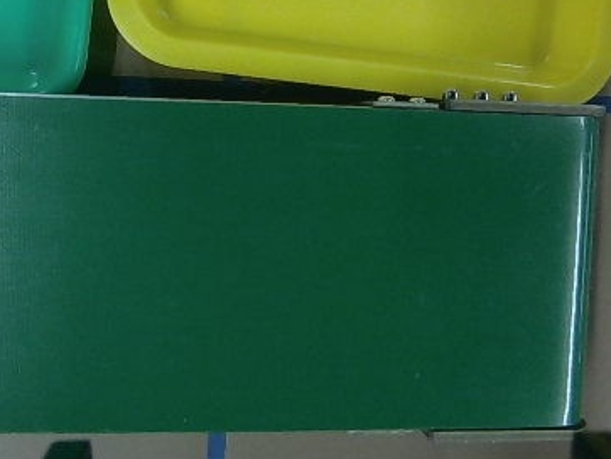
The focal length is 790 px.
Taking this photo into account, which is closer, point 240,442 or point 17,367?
point 17,367

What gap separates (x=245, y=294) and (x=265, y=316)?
14 mm

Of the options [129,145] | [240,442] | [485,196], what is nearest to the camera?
[129,145]

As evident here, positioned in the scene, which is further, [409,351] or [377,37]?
[377,37]

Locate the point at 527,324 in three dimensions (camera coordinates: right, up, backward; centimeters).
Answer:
(10.3, -4.4, -37.6)

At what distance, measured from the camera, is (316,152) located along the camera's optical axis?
0.351 meters

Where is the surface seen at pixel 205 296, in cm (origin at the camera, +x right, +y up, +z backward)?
(-4.5, -3.0, -35.2)

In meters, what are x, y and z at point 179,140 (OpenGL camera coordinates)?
(-0.055, 0.039, -0.341)

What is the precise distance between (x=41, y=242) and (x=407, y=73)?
0.642ft

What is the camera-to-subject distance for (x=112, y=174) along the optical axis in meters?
0.339

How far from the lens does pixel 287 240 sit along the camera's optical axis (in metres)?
0.354

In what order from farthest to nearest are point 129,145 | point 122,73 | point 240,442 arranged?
point 240,442
point 122,73
point 129,145

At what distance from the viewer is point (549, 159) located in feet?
1.207

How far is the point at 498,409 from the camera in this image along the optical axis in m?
0.379

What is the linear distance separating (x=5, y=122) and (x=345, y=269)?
0.533ft

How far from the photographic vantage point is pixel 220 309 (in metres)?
0.354

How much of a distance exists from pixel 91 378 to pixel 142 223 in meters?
0.072

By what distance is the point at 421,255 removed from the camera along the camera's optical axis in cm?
36.5

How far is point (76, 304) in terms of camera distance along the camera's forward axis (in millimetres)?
344

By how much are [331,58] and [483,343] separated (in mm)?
155

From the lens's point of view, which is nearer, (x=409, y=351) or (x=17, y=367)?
(x=17, y=367)

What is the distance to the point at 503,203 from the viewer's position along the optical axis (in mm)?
367

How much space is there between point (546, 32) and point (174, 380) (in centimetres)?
26.7
